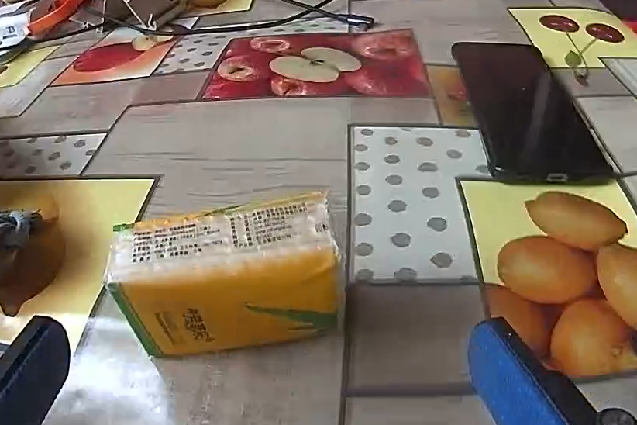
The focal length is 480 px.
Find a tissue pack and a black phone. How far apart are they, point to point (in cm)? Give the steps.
Tissue pack: pixel (228, 285), depth ≈ 13.9 cm
Black phone: pixel (531, 114), depth ≈ 26.2 cm
Offset across the image ≈ 18.8 cm
Depth offset = 26.2 - 13.9 = 12.3 cm
Total distance = √(offset across the image² + depth offset²) = √(18.8² + 12.3²) = 22.5 cm
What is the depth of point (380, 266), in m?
0.197
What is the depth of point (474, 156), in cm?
24.9
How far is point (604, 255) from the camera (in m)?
0.180
